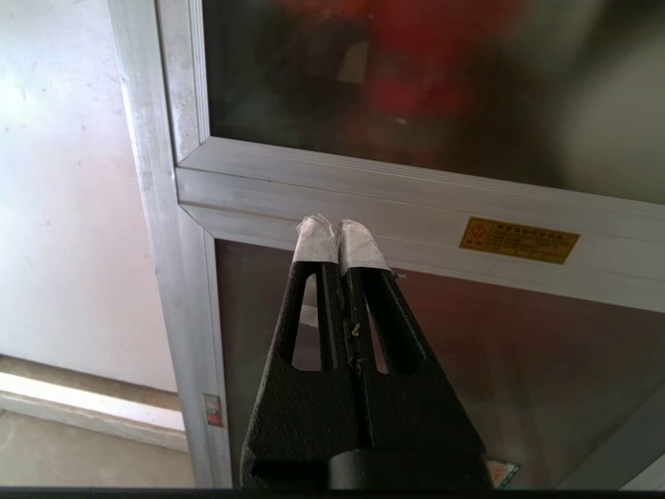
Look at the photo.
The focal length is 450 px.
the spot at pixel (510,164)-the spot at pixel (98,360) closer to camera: the spot at pixel (510,164)
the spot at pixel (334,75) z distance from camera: 35.9 centimeters
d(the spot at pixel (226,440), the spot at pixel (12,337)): 72.4 centimeters
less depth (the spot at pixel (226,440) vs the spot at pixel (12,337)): the spot at pixel (226,440)
